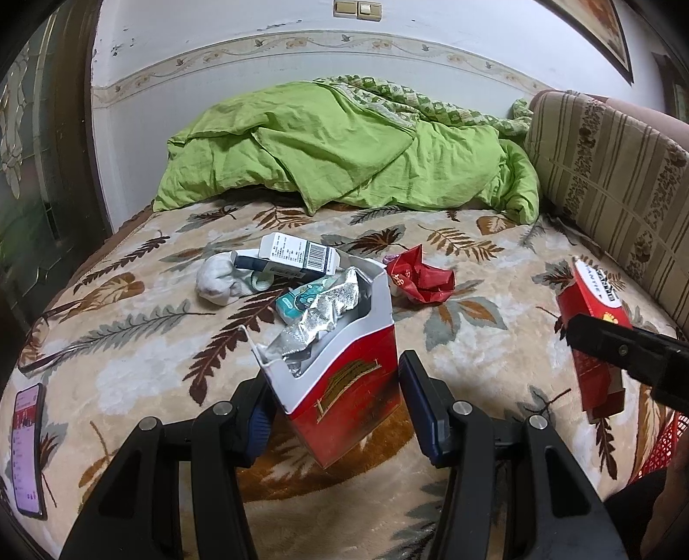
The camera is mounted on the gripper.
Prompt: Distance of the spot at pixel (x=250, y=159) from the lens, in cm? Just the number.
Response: 52

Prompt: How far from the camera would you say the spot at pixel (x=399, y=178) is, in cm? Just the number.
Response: 62

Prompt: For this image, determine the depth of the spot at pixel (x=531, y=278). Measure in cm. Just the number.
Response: 35

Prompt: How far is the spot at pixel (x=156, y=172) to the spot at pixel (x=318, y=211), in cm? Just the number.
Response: 73

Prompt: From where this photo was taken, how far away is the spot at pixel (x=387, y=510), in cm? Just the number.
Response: 12

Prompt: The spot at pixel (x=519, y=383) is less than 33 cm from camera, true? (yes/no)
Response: yes

